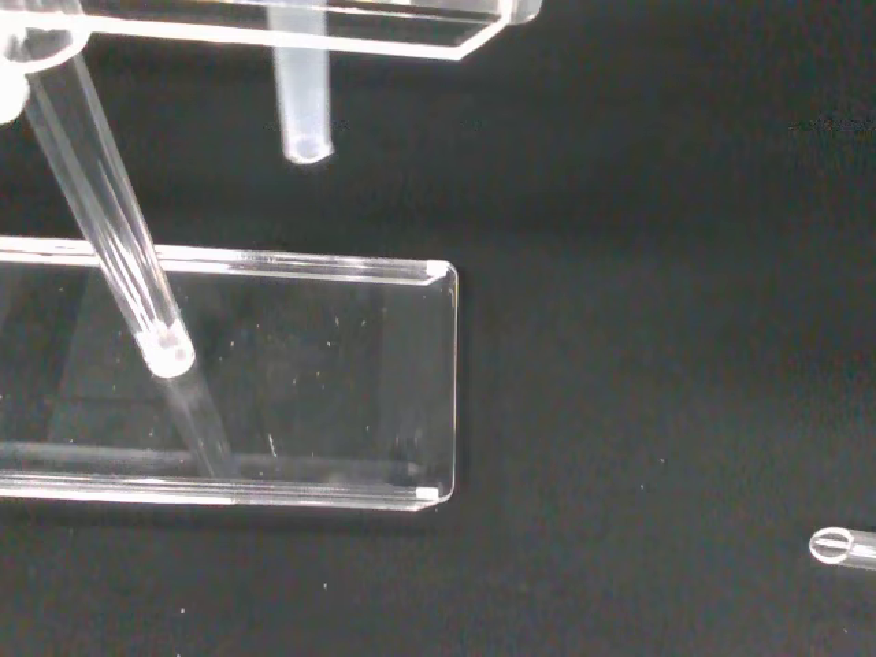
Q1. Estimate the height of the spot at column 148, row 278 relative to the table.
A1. 5.9 centimetres.

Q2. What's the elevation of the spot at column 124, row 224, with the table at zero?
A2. 8.4 centimetres.

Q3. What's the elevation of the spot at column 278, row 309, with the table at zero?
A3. 0.0 centimetres.

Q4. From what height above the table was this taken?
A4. 26.2 centimetres.

